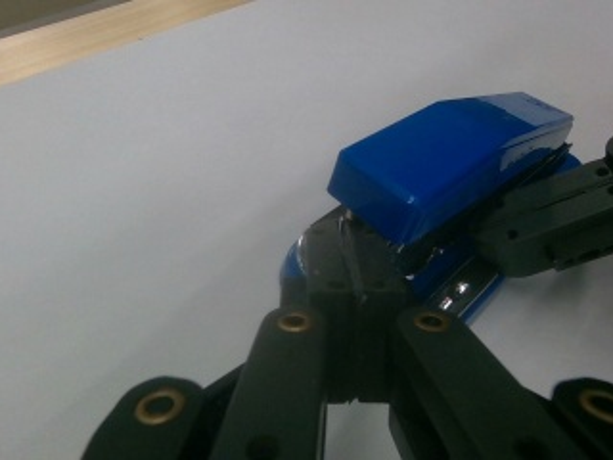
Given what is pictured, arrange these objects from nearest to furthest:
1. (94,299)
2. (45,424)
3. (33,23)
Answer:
(45,424) → (94,299) → (33,23)

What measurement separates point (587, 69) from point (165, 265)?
0.260m

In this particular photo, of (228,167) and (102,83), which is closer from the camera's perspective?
(228,167)

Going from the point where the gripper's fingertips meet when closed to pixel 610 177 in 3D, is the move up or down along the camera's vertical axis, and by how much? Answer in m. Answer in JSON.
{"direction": "up", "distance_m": 0.022}

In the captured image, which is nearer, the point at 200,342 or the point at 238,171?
the point at 200,342

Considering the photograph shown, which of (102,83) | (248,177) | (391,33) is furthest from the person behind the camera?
(391,33)

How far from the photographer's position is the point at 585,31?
0.278 meters

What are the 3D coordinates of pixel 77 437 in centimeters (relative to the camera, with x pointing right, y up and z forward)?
(-6.0, -5.5, 10.8)

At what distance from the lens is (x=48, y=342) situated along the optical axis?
0.123 metres

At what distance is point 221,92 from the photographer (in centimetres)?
21.1

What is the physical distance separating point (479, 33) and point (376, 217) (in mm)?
239

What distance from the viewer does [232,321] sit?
0.132 meters

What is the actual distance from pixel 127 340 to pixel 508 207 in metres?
0.121

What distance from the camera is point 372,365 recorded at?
2.66 inches

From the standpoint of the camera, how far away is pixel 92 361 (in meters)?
0.121

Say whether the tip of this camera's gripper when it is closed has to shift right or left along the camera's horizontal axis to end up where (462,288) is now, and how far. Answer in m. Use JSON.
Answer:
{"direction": "right", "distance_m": 0.039}

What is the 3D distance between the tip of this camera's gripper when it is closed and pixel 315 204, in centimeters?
5.5

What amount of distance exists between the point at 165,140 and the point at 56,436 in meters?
0.122

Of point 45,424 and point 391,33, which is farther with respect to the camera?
point 391,33

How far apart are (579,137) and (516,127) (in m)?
0.129

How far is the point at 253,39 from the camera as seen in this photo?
24.8cm

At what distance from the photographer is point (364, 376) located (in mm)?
68

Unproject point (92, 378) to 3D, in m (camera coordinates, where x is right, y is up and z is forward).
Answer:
(-0.061, -0.043, 0.117)

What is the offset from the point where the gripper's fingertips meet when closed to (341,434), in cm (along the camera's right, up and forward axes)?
(0.2, -4.8, -0.1)

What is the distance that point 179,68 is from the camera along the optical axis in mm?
223

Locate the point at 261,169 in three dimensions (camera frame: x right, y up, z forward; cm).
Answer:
(-1.9, 2.6, 17.7)

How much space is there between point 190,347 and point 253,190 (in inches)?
2.71
